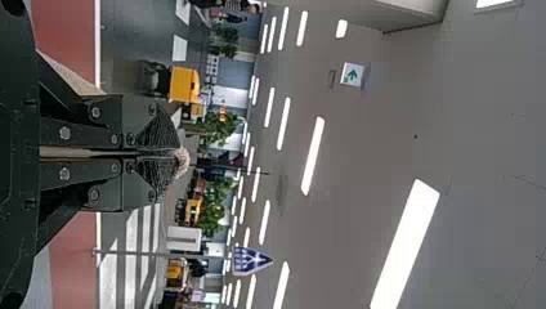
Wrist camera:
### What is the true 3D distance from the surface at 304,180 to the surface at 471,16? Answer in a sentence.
The vector from the surface at 304,180 to the surface at 471,16 has a length of 322.4 centimetres.

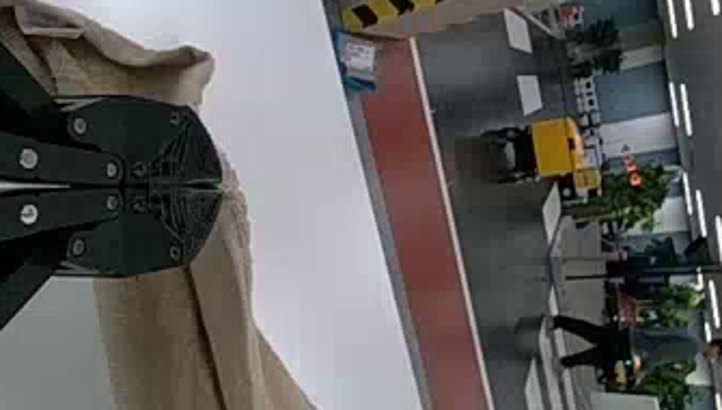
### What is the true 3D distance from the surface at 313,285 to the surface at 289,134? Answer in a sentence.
The vector from the surface at 313,285 to the surface at 289,134 has a length of 15.1 centimetres.

